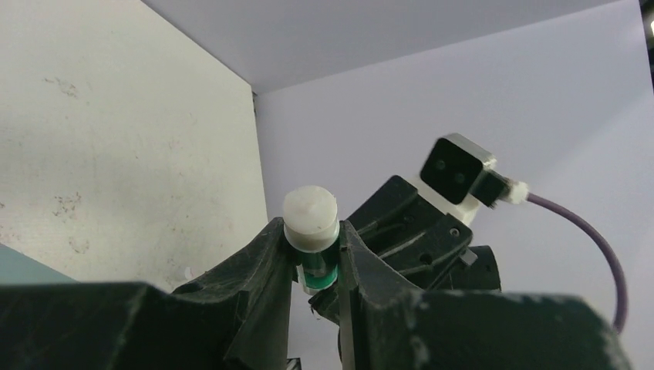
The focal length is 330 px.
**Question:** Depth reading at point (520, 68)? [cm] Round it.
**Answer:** 81 centimetres

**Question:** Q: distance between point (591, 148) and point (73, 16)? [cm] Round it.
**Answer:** 100 centimetres

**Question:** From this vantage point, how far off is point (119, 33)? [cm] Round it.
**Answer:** 49 centimetres

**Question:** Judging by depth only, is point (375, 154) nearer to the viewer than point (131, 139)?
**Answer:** No

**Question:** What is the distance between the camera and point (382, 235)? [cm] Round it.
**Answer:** 24 centimetres

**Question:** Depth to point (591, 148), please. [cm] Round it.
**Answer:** 76 centimetres

